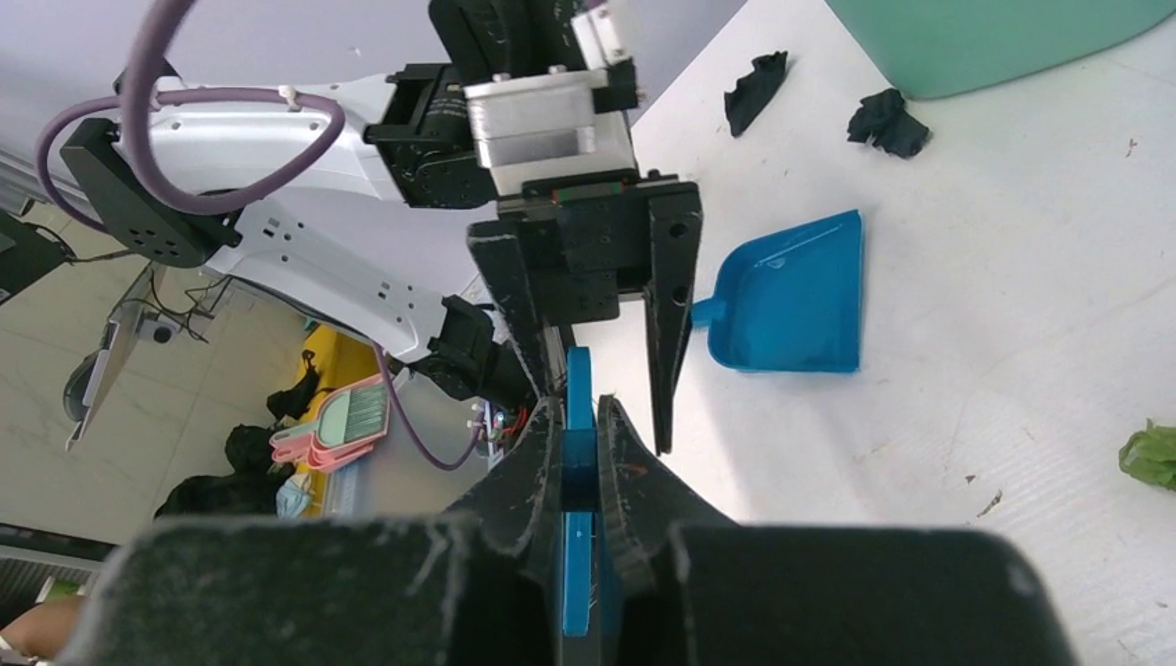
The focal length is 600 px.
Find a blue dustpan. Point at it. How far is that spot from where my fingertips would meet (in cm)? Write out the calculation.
Where the fingertips would meet: at (577, 404), depth ≈ 14.9 cm
Blue dustpan: at (781, 311), depth ≈ 45.7 cm
Ahead = object depth - fingertip depth = 45.7 - 14.9 = 30.8 cm
Right of the fingertips ≈ 15.4 cm
Down from the fingertips ≈ -3.4 cm
Total distance = √(ahead² + right² + down²) = √(30.8² + 15.4² + (-3.4)²) = 34.6 cm
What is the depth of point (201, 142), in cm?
35.6
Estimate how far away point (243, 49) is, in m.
0.690
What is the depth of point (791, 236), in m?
0.468
